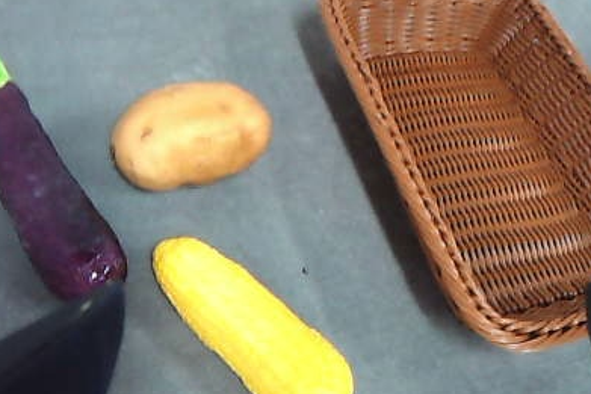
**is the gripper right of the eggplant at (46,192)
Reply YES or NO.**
YES.

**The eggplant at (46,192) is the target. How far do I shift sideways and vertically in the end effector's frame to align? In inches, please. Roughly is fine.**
6 to the left / 3 down

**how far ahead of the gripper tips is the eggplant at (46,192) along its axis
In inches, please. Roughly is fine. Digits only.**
9

